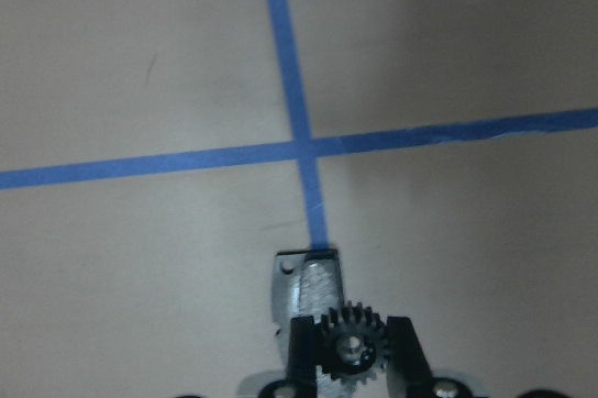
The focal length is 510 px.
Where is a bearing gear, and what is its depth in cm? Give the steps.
Position in the image: (355, 340)
Edges: (323, 348), (388, 346)
Span in pixels = √((388 − 323)² + (348 − 346)²) = 65 px
Physical span ≈ 1.8 cm
Depth = focal length × physical span / span in pixels = 510 × 1.8 / 65 = 14.1 cm
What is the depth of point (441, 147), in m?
0.252
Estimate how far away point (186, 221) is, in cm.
26.7
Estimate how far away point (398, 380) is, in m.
0.121
